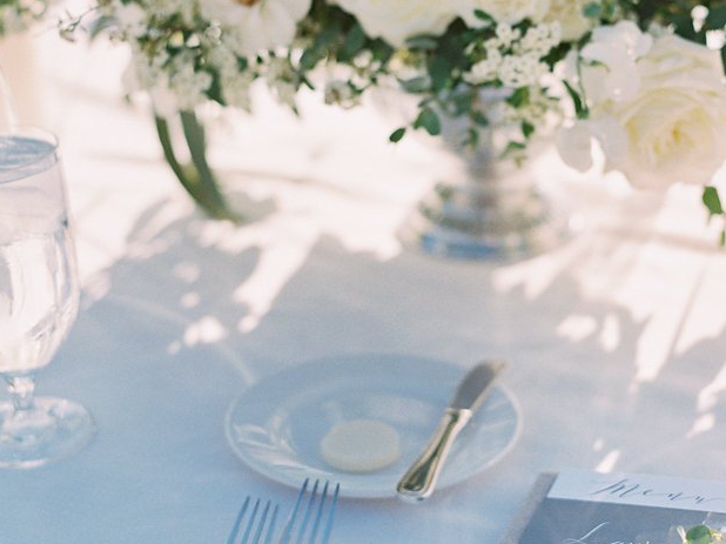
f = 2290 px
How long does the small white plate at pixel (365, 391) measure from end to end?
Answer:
approx. 0.16m
